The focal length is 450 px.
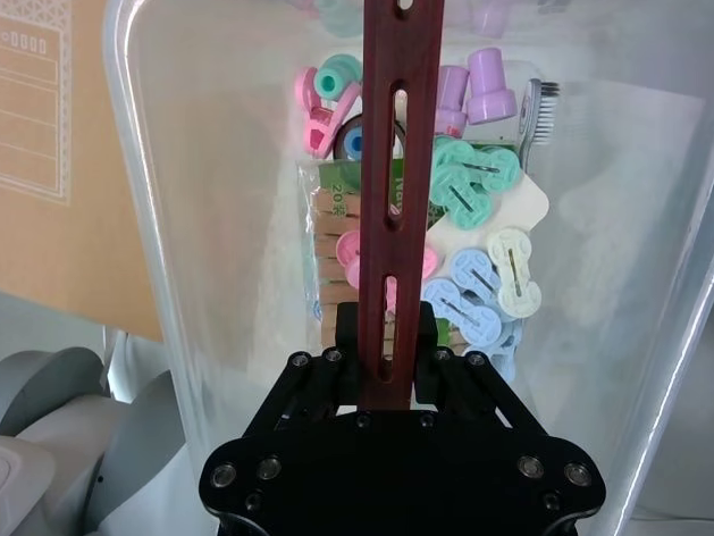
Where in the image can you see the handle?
[400,110]

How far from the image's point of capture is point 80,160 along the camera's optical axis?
454mm

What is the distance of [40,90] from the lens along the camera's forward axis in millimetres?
436

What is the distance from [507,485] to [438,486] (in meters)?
0.017

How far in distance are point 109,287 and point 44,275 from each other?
82mm

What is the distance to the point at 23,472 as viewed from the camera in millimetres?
387

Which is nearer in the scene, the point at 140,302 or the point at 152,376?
the point at 140,302

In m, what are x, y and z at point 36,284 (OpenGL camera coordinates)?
(-0.374, -0.019, -0.512)

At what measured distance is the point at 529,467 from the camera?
0.360ft

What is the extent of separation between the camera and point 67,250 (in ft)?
1.611

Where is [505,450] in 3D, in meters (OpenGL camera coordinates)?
(0.038, -0.047, -0.114)

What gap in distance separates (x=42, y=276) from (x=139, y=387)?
247 mm

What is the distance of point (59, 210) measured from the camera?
1.563 feet

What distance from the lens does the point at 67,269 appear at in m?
0.498

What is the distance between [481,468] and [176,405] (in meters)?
0.469

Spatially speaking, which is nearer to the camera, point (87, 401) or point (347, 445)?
point (347, 445)

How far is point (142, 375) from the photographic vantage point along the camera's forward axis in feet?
2.226

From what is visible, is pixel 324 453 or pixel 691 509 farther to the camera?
pixel 691 509
